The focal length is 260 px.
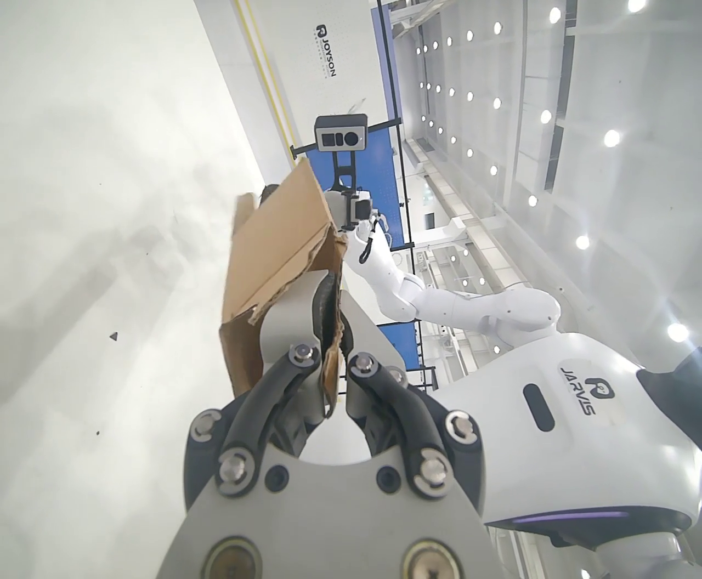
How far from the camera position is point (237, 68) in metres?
1.87

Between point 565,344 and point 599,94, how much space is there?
4.96 meters

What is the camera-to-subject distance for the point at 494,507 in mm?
344

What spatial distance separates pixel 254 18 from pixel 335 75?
83.4cm

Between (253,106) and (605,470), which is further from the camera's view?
(253,106)

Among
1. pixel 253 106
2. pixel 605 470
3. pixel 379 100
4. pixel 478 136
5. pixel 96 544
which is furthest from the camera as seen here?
pixel 478 136

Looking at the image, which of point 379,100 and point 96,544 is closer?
point 96,544

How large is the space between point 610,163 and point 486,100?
2.93m

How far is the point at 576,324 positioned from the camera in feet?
13.84

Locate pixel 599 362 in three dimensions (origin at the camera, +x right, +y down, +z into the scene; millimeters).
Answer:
(380, 97, 352)

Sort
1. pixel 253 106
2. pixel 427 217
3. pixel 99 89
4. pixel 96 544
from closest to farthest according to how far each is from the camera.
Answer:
pixel 96 544
pixel 99 89
pixel 253 106
pixel 427 217

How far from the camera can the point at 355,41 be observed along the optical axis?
2.15 m

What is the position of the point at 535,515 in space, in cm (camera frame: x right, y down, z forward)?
(26.4, 29.1, 31.7)

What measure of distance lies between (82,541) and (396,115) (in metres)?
3.29

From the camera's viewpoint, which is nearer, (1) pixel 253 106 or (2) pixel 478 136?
(1) pixel 253 106

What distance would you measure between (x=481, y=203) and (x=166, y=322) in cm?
713.5

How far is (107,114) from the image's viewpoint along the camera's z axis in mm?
257

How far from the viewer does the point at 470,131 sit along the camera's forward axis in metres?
5.84

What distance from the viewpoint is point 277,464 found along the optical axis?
6.1cm

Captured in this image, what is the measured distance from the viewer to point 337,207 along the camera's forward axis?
314mm

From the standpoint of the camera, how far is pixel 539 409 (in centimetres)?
34.8

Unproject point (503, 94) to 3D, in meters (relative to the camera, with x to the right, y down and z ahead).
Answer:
(3.154, -3.739, 4.626)

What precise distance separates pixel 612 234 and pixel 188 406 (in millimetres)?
5218
